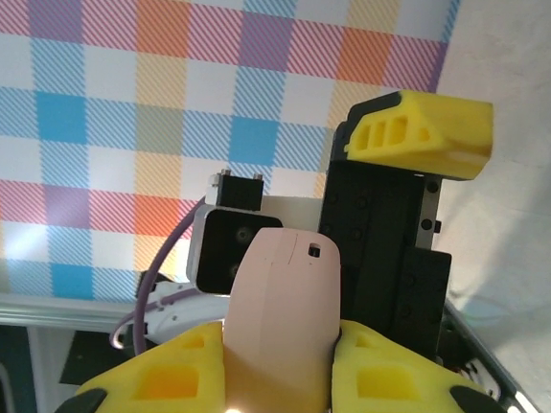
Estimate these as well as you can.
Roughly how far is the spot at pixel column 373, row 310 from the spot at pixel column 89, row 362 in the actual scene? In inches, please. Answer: About 30.6in.
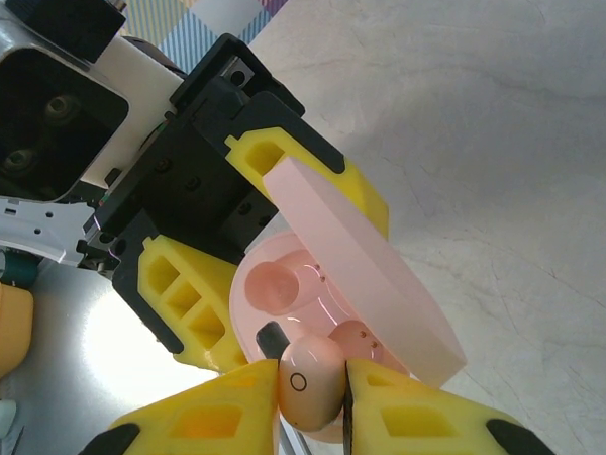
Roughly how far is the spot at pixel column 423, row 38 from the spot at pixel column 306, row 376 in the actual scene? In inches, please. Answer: About 17.6in.
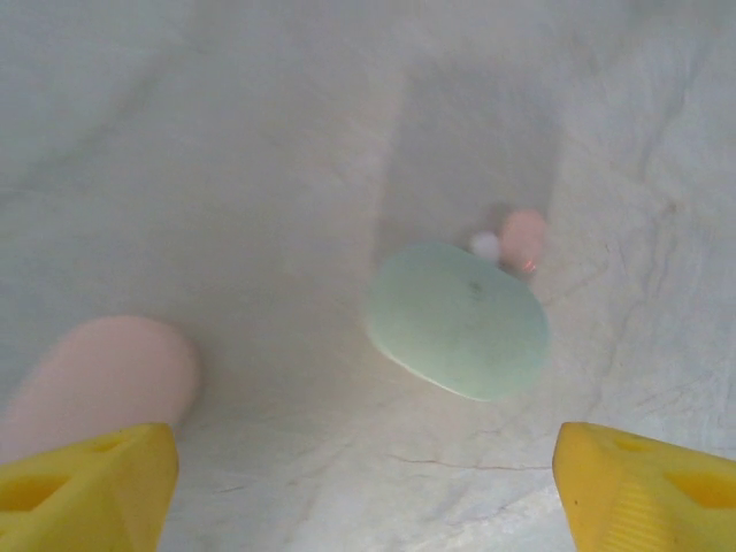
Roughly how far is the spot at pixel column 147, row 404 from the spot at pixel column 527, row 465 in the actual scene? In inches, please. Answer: About 5.0in.
